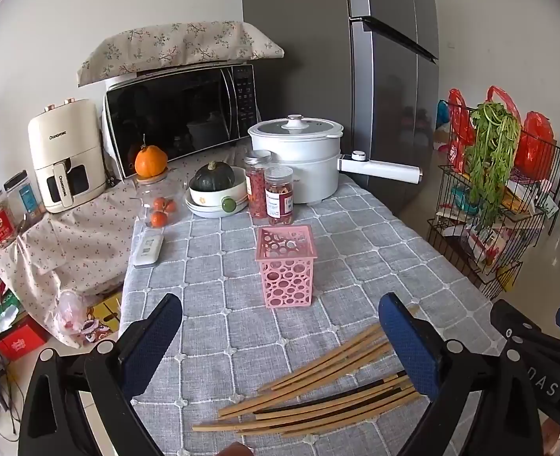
(1) Can you see whether the squash at (212, 178) or the surface at (406, 322) is farther from the camera?
Solution: The squash at (212, 178)
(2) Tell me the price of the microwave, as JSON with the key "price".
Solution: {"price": "can't tell from the photo"}
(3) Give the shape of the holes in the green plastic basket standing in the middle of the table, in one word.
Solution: Pink
(4) Please compare the pink perforated holder at (286, 270) and the remote at (148, 249) and say which is nearer to the camera.
Solution: The pink perforated holder
(5) Tell me the distance from the camera to the white pot at (297, 156).
Solution: Around 19.3 inches
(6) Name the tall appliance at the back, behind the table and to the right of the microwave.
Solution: A refrigerator
